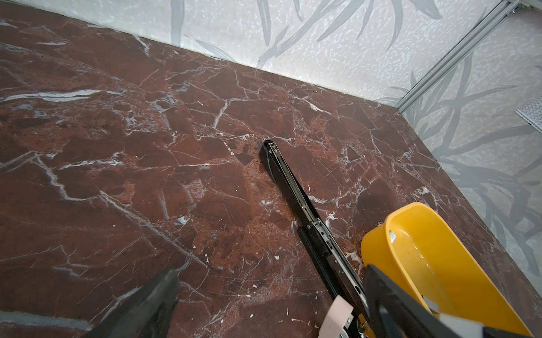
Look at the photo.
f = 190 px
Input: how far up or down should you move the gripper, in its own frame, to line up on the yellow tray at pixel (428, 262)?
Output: down by 20.3 cm
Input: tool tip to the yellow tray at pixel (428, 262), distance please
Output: approximately 38.6 cm
